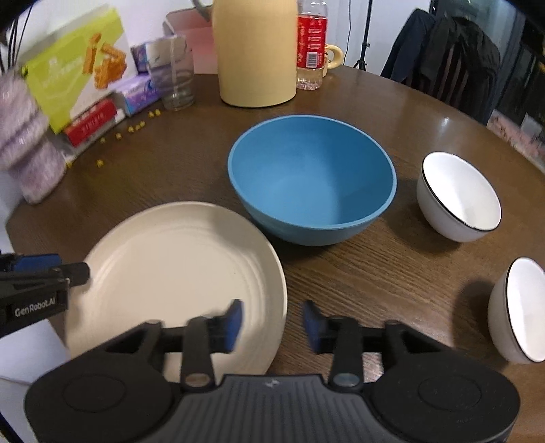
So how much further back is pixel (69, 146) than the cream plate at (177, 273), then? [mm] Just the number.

122

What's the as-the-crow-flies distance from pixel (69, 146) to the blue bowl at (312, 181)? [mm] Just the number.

461

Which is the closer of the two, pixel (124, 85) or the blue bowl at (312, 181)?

blue bowl at (312, 181)

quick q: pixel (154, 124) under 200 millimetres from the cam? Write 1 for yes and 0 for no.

0

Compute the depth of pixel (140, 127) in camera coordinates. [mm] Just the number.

379

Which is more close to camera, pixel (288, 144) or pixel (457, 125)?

pixel (288, 144)

